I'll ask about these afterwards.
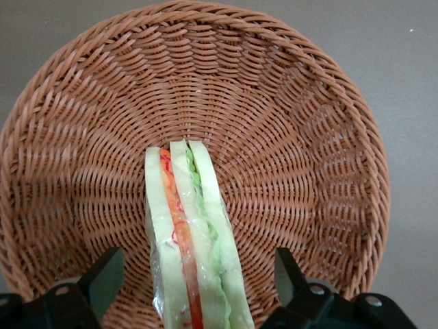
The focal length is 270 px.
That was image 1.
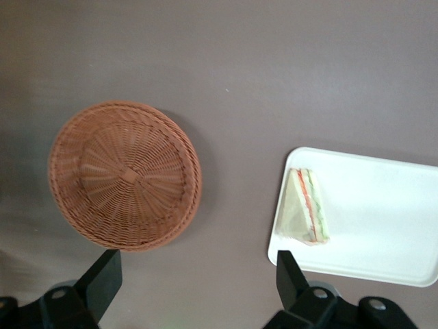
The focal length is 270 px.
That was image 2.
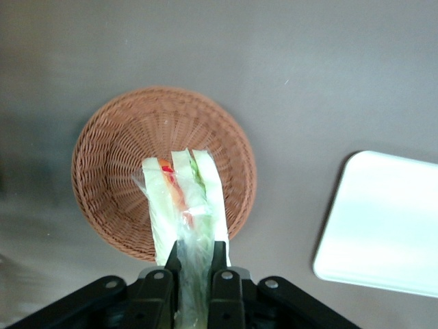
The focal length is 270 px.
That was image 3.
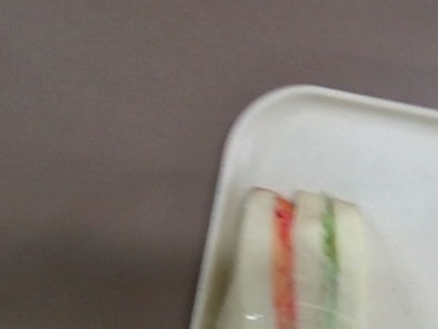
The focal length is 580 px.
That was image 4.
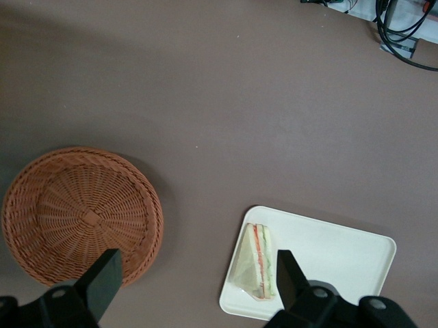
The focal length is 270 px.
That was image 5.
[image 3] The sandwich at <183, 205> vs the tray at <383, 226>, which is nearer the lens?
Going with the sandwich.
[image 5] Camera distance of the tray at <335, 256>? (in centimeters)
The tray at <335, 256> sits about 61.6 cm away.
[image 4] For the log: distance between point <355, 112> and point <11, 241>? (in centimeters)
My estimate is 16.8 cm.
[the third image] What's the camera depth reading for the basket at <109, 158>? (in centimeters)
I'd say 45.3 cm.
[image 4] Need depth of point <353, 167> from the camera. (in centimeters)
About 24.8 cm from the camera.
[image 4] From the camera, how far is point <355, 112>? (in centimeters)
It's about 24.9 cm away.
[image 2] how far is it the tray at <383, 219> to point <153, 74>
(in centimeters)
Straight line: 55.5 cm.
